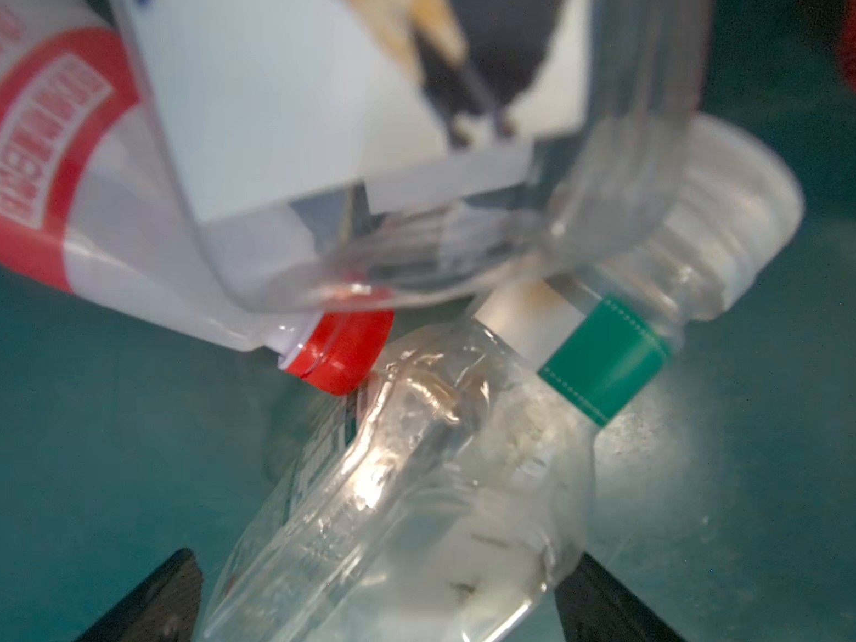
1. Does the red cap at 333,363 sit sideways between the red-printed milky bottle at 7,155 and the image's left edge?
no
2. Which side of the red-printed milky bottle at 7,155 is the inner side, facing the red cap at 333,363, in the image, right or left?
right
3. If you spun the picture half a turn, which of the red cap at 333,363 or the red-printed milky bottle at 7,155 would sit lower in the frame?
the red-printed milky bottle
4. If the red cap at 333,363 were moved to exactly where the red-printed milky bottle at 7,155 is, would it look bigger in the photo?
yes
